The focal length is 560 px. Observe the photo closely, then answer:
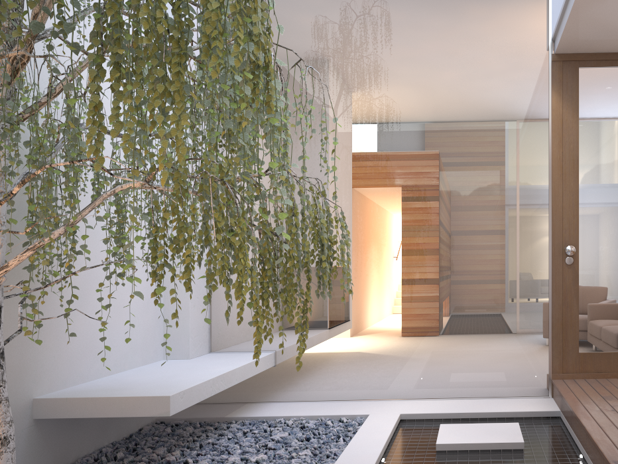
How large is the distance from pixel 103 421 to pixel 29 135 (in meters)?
1.65

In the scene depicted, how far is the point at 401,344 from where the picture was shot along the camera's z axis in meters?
4.16

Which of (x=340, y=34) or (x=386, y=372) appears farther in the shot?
(x=340, y=34)

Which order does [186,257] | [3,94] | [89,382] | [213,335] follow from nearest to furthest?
[186,257] < [3,94] < [89,382] < [213,335]

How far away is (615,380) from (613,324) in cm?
41

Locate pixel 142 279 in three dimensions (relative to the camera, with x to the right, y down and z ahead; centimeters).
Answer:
(-104, 32, 416)

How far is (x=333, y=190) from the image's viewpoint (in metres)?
4.39

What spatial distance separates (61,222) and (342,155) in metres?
1.89

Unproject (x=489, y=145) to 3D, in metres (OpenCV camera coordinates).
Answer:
(1.31, -0.66, 4.07)

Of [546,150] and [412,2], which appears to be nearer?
[546,150]

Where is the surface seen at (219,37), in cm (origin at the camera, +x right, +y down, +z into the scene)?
(-21, -47, 150)

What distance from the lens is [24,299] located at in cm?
270

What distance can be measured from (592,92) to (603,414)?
241 centimetres

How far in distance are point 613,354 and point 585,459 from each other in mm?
1378

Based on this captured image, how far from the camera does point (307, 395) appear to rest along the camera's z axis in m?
4.34

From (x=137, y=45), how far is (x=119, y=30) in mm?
58

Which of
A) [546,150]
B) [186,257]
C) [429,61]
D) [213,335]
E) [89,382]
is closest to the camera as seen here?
[186,257]

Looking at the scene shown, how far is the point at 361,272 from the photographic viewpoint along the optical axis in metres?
4.28

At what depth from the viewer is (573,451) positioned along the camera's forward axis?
2.77m

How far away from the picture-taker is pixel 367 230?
4.29 m

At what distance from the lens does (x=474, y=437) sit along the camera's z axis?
3048mm

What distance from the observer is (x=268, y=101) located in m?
1.89

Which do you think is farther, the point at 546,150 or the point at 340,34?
the point at 340,34
